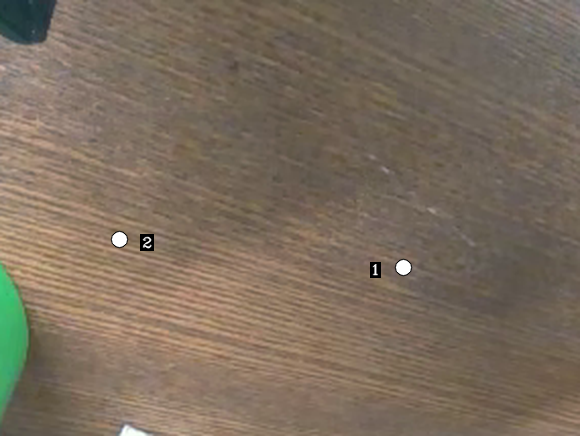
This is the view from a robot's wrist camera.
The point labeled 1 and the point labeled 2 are 3.5 inches apart.
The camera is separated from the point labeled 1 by 8.3 inches.
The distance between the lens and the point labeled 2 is 7.9 inches.
